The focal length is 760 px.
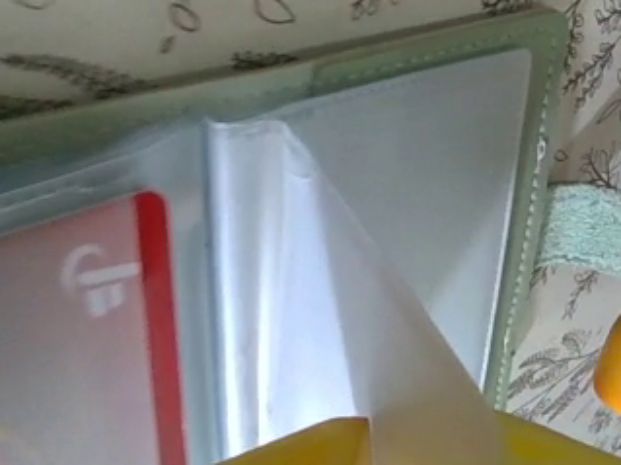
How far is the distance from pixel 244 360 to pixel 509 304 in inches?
2.72

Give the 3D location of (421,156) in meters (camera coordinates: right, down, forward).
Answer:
(0.019, -0.013, 0.126)

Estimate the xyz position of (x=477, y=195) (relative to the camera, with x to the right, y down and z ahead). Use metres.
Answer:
(0.031, -0.007, 0.140)

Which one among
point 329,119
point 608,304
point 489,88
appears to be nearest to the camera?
point 329,119

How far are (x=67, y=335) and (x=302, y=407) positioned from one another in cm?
3.8

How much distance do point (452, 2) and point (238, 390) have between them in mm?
70

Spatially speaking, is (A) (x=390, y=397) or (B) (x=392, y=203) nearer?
(A) (x=390, y=397)

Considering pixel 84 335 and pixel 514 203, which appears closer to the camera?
pixel 84 335

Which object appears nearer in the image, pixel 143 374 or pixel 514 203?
pixel 143 374

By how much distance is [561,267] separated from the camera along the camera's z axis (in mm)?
186

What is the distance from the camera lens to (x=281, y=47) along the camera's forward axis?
0.10m

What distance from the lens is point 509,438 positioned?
0.08 metres

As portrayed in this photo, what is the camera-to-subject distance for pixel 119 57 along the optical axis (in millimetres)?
92

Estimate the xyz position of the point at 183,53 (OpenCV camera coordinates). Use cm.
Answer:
(-1.6, -2.3, 9.7)

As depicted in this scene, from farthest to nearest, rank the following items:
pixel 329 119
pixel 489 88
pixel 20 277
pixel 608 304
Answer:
pixel 608 304 → pixel 489 88 → pixel 329 119 → pixel 20 277

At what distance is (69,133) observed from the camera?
0.09 metres

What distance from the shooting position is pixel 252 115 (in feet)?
0.34

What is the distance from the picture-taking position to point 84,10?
87mm

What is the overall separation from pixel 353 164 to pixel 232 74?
1.03 inches

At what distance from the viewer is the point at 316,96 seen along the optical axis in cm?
10.7

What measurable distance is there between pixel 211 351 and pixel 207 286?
0.036 ft

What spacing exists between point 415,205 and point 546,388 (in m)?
0.11

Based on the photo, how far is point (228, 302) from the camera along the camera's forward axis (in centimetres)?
11.1
